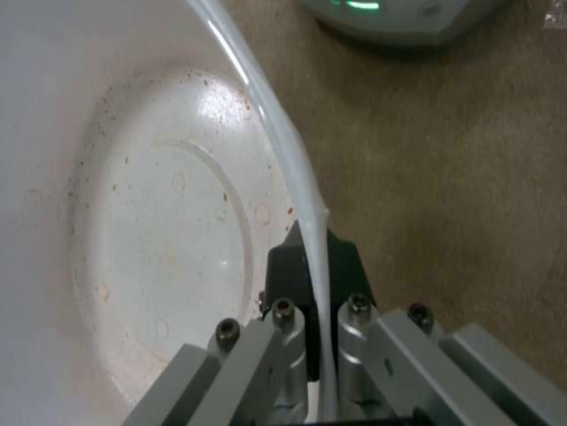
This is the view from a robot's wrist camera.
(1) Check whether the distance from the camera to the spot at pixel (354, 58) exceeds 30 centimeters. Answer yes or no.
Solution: yes
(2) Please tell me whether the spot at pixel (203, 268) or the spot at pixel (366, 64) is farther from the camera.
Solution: Probably the spot at pixel (366, 64).
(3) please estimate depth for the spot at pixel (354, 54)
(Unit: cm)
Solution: 63.1 centimeters.
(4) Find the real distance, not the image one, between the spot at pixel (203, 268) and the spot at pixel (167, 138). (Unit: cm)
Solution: I'd say 6.9 centimeters.
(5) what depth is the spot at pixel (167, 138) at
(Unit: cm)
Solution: Maybe 19.0 centimeters.
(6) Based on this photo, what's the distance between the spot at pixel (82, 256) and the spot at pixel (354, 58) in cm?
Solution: My estimate is 59.0 centimeters.
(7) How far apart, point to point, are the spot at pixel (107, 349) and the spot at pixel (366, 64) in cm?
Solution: I get 60.6 centimeters.
